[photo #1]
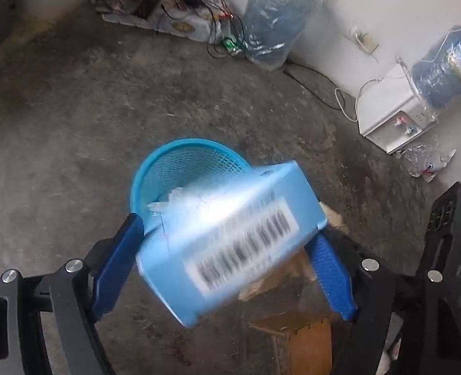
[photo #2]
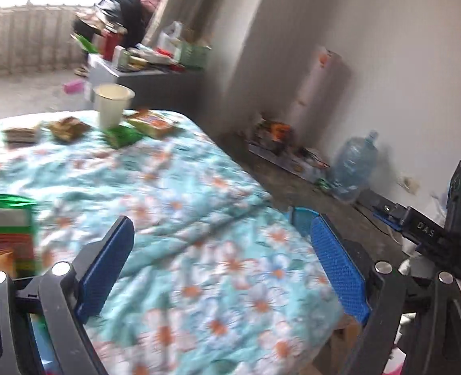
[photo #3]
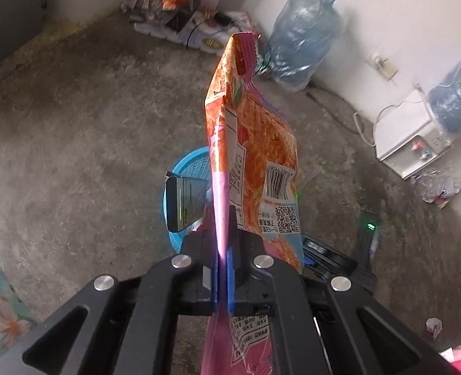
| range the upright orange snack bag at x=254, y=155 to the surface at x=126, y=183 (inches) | 21.5 |
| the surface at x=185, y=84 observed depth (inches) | 31.9 |
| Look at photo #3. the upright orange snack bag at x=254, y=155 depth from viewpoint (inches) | 5.6 |
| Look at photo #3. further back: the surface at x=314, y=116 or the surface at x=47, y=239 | surface at x=314, y=116 |
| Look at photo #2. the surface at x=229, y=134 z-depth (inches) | 67.4 |
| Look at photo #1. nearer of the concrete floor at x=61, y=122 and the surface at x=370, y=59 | concrete floor at x=61, y=122 |
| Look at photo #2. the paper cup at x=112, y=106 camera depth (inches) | 16.2 |
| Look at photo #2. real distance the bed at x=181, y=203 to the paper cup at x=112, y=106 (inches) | 9.1 |
